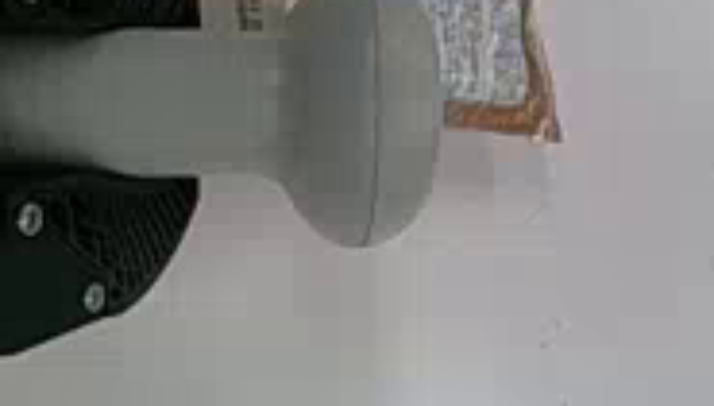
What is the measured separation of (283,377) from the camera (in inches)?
12.17

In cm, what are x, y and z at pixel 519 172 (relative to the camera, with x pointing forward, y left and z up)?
(38.2, -7.5, 1.4)

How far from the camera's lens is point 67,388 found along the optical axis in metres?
0.272

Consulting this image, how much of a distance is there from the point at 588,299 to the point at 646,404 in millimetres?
61

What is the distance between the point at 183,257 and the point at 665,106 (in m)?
0.282

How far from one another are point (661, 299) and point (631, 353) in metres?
0.037

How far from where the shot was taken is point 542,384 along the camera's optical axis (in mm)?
373

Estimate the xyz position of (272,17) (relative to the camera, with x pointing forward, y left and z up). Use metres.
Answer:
(0.263, 0.026, 0.058)

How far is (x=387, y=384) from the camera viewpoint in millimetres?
331

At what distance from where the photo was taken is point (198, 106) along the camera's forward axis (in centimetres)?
18.7

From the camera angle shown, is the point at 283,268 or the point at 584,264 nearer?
the point at 283,268

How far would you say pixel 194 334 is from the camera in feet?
0.966

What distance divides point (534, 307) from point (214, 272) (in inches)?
5.90

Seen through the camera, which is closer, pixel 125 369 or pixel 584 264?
pixel 125 369

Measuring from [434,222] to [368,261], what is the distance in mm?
36

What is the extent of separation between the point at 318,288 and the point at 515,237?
10.2 centimetres

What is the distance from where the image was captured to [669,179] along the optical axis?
0.439m

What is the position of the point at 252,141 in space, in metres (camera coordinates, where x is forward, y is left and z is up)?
(0.186, 0.022, 0.014)

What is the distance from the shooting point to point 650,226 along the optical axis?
1.396 ft

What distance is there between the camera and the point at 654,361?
1.355 ft
